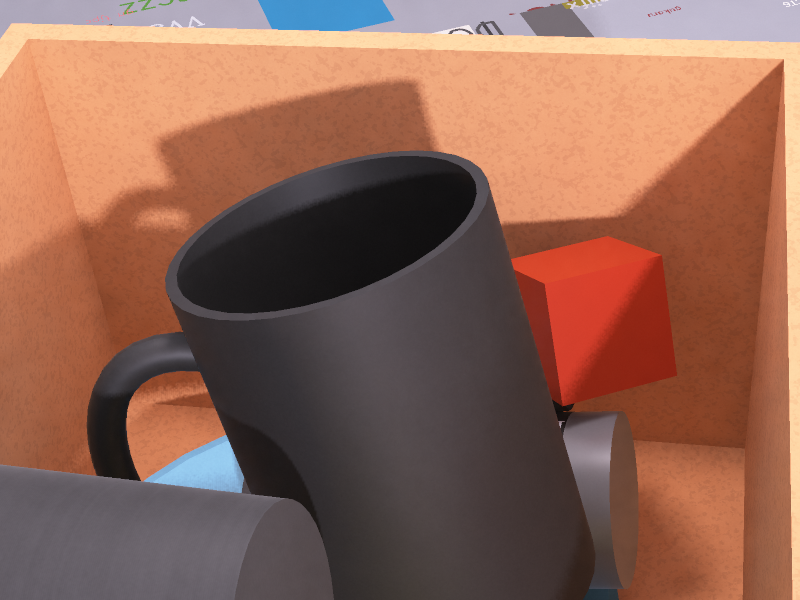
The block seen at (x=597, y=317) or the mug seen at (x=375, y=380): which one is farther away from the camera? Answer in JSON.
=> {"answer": "block"}
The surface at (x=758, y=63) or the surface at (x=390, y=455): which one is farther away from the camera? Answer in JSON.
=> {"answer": "surface at (x=758, y=63)"}
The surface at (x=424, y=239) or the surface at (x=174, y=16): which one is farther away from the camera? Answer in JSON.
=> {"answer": "surface at (x=174, y=16)"}
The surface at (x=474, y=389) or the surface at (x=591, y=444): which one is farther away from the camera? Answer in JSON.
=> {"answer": "surface at (x=591, y=444)"}
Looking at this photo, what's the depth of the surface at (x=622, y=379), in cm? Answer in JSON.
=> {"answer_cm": 44.9}
